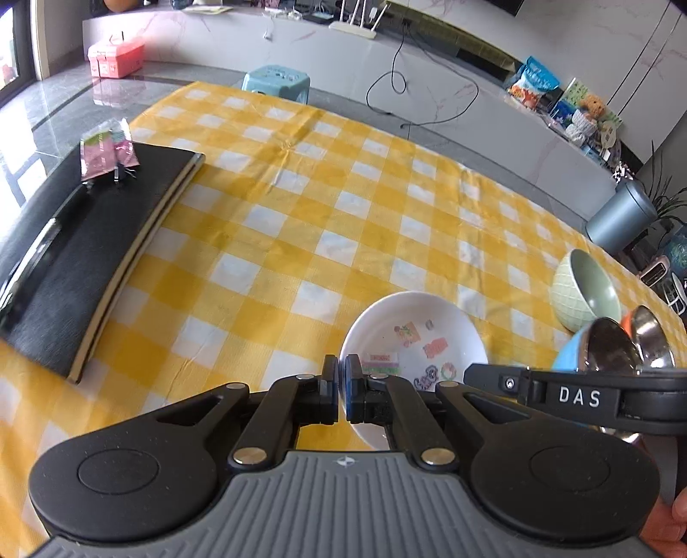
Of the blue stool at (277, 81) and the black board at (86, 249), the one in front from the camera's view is the black board.
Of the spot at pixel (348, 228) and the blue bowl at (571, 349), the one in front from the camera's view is the blue bowl at (571, 349).
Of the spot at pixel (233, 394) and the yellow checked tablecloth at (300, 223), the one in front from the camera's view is the spot at pixel (233, 394).
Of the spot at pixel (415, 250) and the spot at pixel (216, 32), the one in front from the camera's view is the spot at pixel (415, 250).
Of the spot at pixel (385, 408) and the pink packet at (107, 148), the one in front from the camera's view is the spot at pixel (385, 408).
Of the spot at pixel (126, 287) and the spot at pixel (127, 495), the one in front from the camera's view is the spot at pixel (127, 495).
